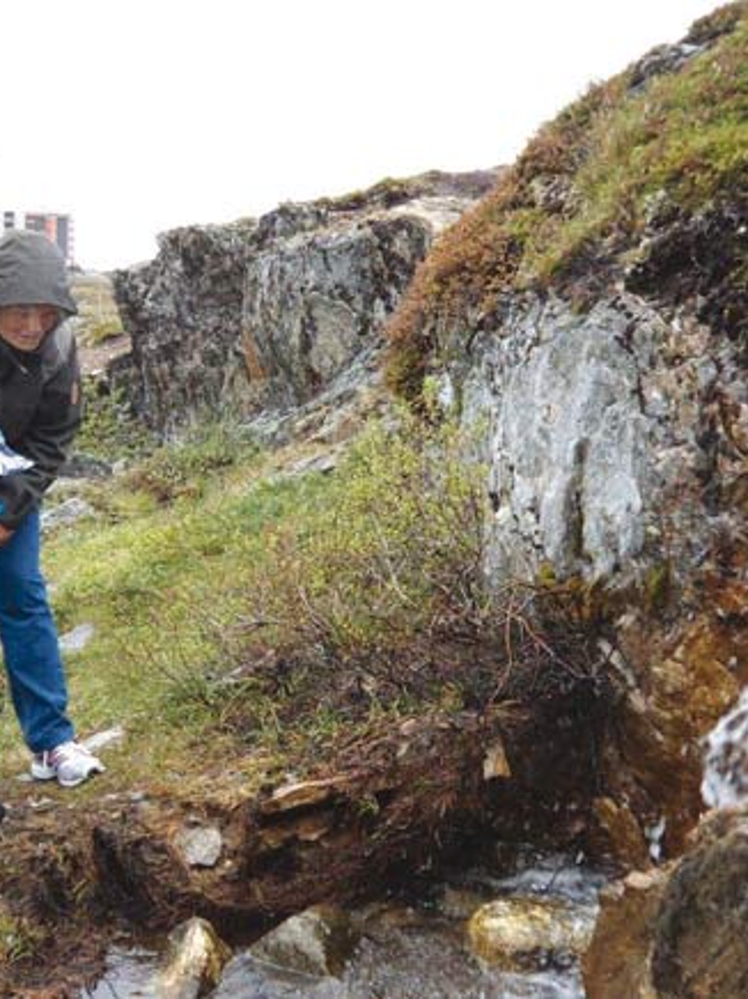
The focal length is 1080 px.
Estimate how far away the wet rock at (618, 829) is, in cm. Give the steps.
Opposite edges: (606, 796), (641, 869)
True size ≈ 35.7 cm
Size in the image = sqrt((641 - 606)^2 + (869 - 796)^2) = 81 px
Distance = focal length * true size / size in the image = 1080 * 35.7 / 81 = 476.0 cm
